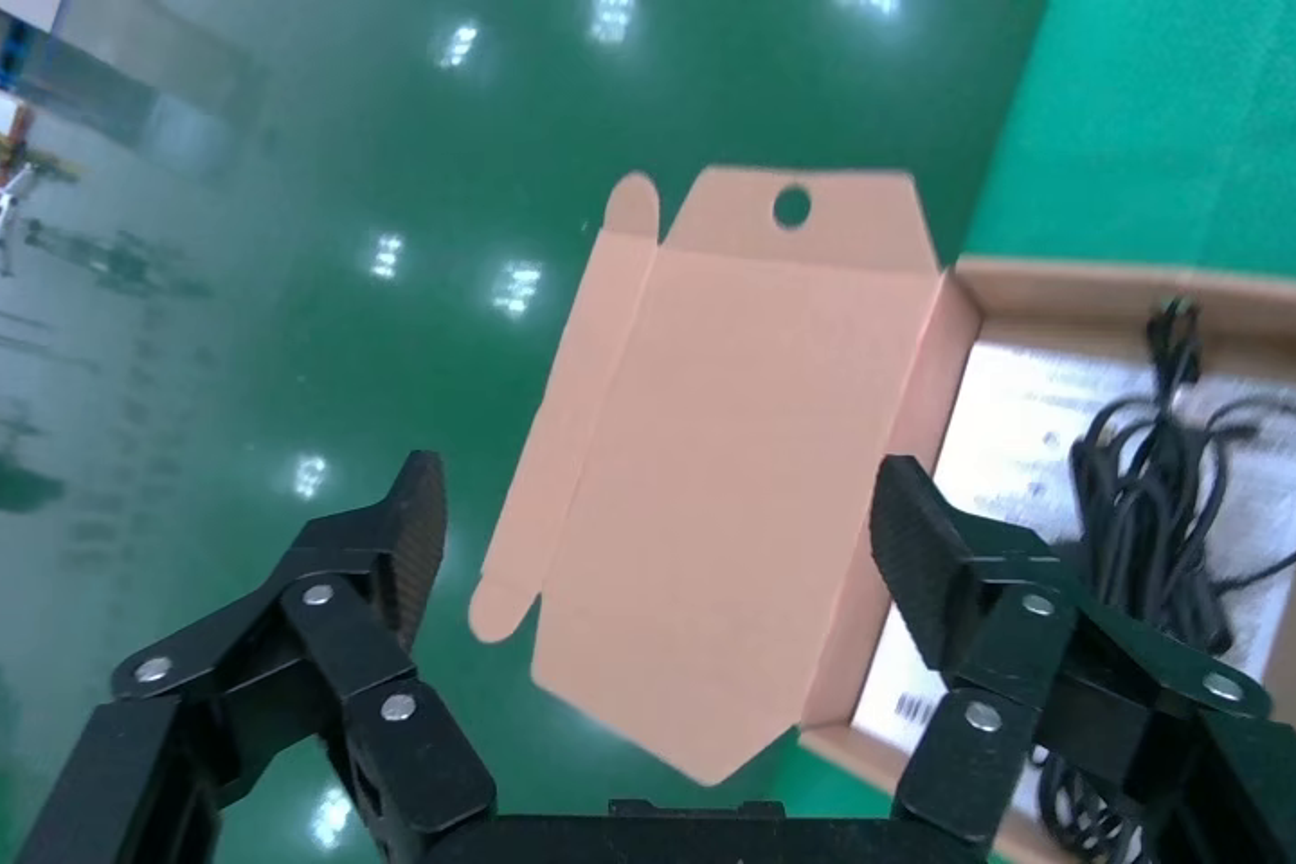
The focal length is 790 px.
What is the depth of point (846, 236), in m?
0.44
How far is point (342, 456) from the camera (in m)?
0.73
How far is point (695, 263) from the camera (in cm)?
50.2
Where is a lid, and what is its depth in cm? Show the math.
Pixel: (753, 450)
Edge pixels: (617, 731), (810, 171)
Apparent span = √((810 − 617)² + (731 − 171)²) = 592 px
Real span ≈ 35.4 cm
Distance = focal length × real span / apparent span = 790 × 35.4 / 592 = 47.2 cm
